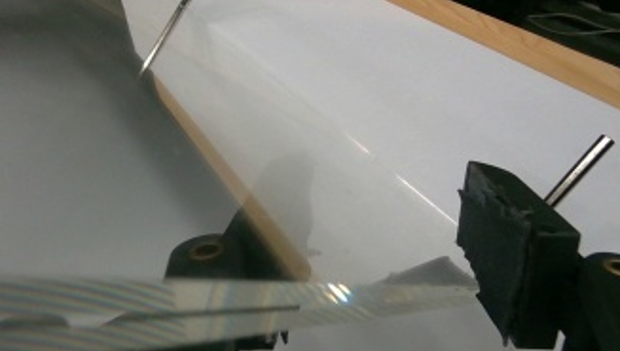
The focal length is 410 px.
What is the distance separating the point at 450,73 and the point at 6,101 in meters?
0.293

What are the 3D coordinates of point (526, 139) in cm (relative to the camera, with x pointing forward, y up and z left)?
(23.5, 2.1, -12.9)

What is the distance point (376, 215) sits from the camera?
20.0cm

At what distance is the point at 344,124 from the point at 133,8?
23.9 cm

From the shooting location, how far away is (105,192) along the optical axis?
21.6 cm

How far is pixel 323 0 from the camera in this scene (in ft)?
1.239

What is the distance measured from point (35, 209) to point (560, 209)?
10.21 inches

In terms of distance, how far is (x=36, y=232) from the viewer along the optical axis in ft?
0.655

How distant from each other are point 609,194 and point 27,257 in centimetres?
28.3

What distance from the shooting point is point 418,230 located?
19.2 cm

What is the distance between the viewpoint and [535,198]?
0.082 metres

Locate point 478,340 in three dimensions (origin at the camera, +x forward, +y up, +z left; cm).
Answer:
(15.5, -6.5, -6.6)

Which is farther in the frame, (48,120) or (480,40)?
(480,40)

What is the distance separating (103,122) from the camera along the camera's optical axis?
25.6cm

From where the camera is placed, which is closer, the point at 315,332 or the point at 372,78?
the point at 315,332

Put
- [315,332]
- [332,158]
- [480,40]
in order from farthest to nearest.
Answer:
[480,40] → [332,158] → [315,332]

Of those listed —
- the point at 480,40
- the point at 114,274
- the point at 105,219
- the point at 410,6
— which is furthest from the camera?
the point at 410,6

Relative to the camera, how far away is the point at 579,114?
0.820ft

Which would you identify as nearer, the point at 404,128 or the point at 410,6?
the point at 404,128

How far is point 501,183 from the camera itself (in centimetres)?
8.9

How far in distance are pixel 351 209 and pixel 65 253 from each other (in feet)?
0.432

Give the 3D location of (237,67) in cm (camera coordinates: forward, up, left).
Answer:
(29.8, 7.7, 5.1)

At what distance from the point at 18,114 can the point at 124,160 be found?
8.8cm
